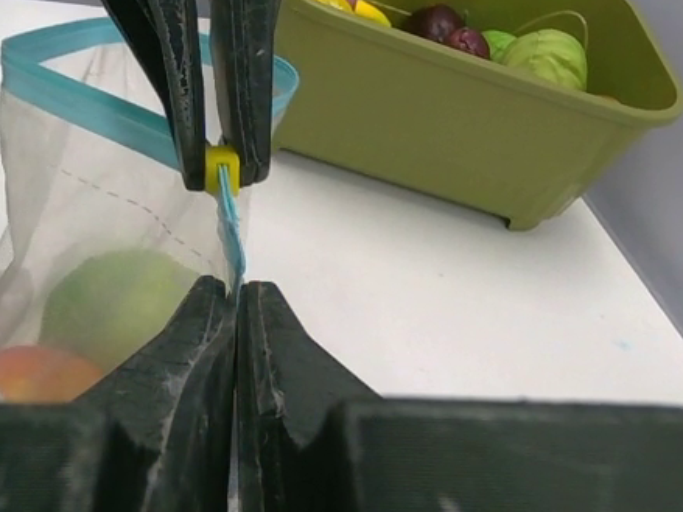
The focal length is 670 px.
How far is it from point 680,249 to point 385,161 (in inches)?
12.39

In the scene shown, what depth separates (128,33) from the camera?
17.5 cm

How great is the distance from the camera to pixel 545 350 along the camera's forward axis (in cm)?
58.6

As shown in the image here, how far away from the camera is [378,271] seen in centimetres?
57.2

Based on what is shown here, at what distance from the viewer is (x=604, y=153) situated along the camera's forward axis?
588 millimetres

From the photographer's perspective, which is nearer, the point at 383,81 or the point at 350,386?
the point at 350,386

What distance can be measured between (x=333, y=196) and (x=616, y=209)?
1.090ft

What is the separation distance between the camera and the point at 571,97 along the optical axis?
528 millimetres

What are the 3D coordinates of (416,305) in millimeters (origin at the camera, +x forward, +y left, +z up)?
(563, -58, -40)

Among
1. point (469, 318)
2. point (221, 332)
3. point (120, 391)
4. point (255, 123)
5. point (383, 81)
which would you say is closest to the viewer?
point (120, 391)

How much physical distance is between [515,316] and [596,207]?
24.5 cm

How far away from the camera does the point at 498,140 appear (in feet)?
1.884

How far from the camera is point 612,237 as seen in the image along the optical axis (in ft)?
2.389

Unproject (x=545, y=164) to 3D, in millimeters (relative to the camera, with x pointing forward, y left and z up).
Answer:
(595, -170, 79)

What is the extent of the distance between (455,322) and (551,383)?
8.6cm

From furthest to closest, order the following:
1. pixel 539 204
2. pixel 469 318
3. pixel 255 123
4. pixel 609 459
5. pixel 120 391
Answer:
pixel 539 204, pixel 469 318, pixel 255 123, pixel 120 391, pixel 609 459

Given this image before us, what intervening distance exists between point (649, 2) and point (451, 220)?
0.320 metres

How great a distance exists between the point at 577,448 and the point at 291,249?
51.7cm

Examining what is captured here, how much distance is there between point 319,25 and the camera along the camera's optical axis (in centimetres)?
49.2

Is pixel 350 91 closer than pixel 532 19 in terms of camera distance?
Yes

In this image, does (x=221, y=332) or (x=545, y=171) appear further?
(x=545, y=171)

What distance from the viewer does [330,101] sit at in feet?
1.814

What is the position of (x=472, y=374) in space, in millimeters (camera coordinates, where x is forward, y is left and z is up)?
(539, -97, -90)
